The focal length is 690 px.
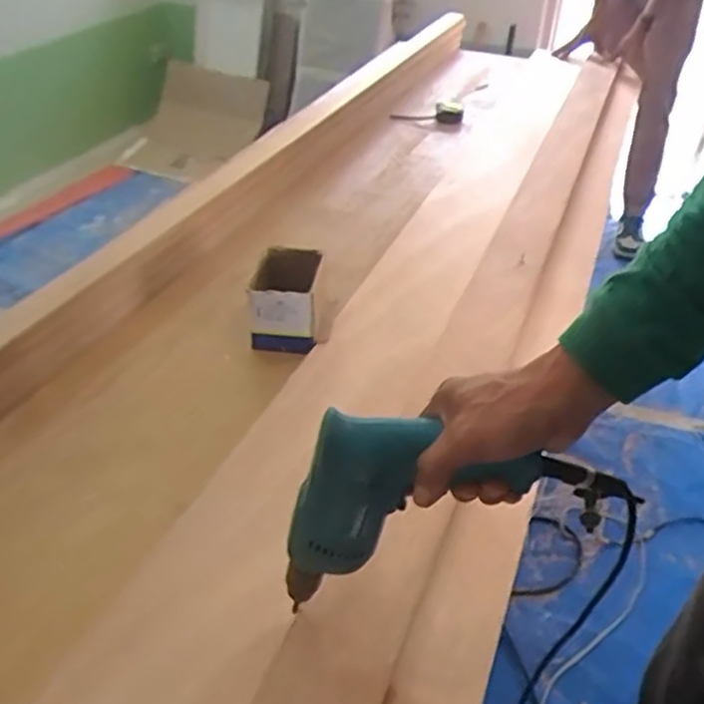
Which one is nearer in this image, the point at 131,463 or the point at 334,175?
the point at 131,463

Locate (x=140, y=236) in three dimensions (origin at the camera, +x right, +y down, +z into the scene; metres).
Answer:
(-0.331, -0.180, 1.079)

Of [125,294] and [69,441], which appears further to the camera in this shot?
[125,294]

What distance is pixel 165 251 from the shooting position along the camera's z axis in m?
1.123

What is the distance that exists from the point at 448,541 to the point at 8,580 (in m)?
0.446

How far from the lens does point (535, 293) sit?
3.673 ft

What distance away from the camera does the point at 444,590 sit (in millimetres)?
687

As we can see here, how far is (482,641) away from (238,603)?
240 millimetres

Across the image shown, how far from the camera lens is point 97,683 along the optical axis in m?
0.596

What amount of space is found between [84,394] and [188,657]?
1.362 feet

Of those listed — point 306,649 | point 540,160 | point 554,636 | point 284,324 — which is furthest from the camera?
point 540,160

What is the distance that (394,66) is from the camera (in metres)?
1.948

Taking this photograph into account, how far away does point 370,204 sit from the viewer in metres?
1.458

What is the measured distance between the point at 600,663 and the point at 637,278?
3.549ft

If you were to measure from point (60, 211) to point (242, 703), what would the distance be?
2.391 m

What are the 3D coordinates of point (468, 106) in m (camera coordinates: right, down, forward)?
(0.324, -0.685, 1.924)

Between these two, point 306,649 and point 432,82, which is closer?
point 306,649

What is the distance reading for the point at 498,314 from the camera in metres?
1.062

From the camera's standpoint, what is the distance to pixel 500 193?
55.90 inches

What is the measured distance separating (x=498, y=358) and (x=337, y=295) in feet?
0.916

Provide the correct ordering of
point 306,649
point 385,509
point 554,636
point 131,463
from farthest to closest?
point 554,636 > point 131,463 > point 306,649 > point 385,509

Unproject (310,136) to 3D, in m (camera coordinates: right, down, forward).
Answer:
(-0.092, -0.482, 1.539)

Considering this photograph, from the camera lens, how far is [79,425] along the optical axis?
871mm
